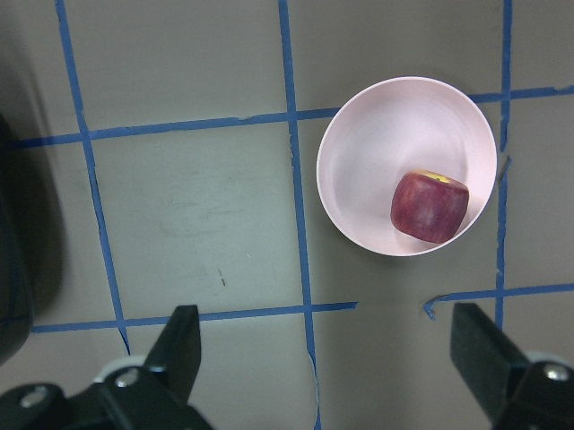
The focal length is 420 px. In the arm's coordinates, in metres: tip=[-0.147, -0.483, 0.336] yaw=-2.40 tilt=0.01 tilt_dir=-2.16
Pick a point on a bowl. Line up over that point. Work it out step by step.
Bowl: at (409, 123)
Where the gripper would land: (307, 188)
Gap right in the image ≈ 0.114 m
Gap up in the image ≈ 0.072 m
Image right, in the arm's axes = (cos(yaw), sin(yaw)) = (cos(-2.40), sin(-2.40)) = (-0.737, -0.675)
Image up, in the arm's axes = (-sin(yaw), cos(yaw)) = (0.675, -0.737)
Move = gap right × image right + gap up × image up = 0.114 × (-0.737, -0.675) + 0.072 × (0.675, -0.737) = (-0.035, -0.130) m
Goal = tip + move = (-0.147, -0.483) + (-0.035, -0.130) = (-0.182, -0.613) m
Length of the move = √((-0.035)² + (-0.130)²) = 0.135 m
Lined up to begin with (within 0.02 m)? 0.135 ≥ 0.02, so no
